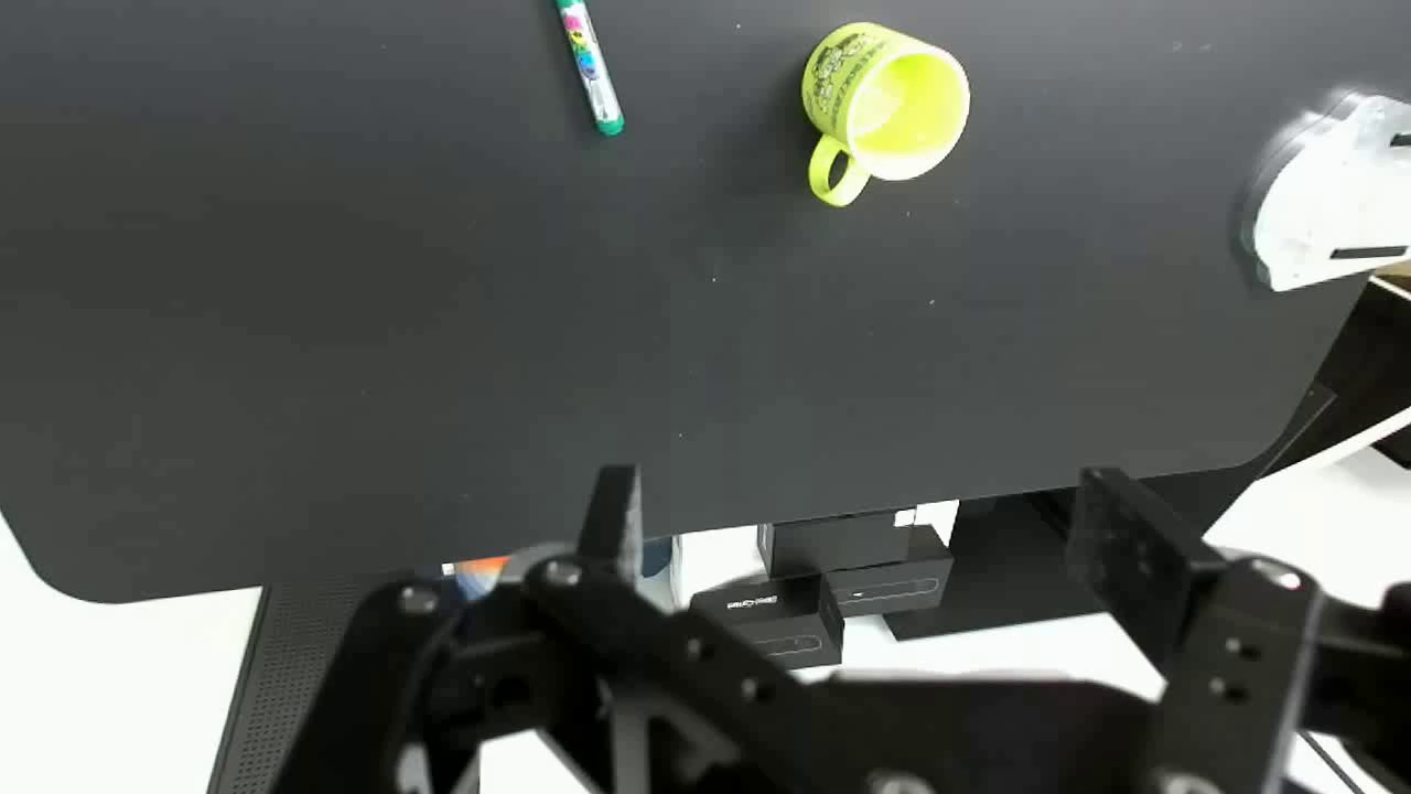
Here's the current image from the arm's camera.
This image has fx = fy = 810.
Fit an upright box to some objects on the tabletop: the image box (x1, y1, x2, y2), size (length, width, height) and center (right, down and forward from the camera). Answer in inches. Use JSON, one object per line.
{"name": "yellow mug", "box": [803, 22, 970, 206], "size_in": [4.7, 3.7, 3.9], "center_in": [4.4, -8.0, 22.7]}

